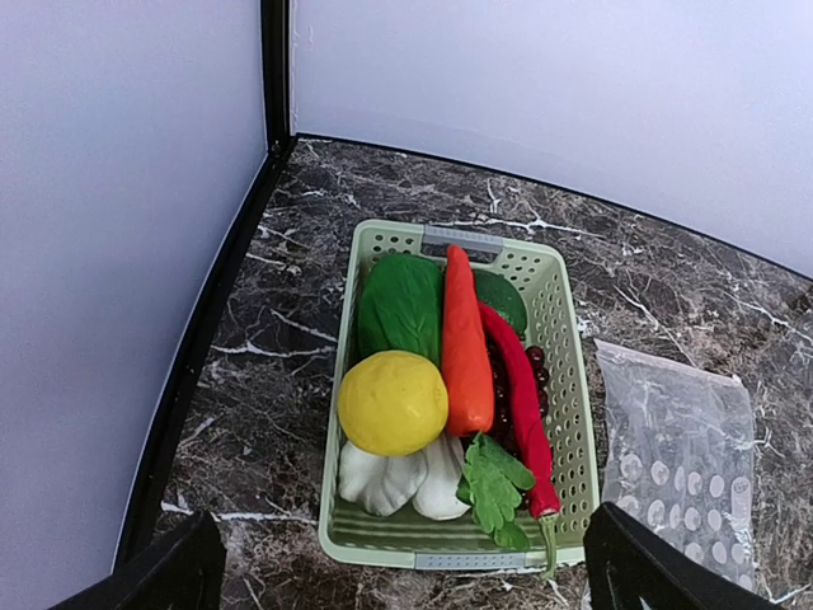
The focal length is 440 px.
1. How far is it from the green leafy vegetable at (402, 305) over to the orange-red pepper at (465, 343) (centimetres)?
~7.1 cm
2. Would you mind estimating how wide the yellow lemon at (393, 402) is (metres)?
Probably around 0.075 m.
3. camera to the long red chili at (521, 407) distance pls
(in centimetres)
Somewhere near 32.7 cm.
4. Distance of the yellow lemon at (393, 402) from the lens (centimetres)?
Somewhere near 27.4 cm.
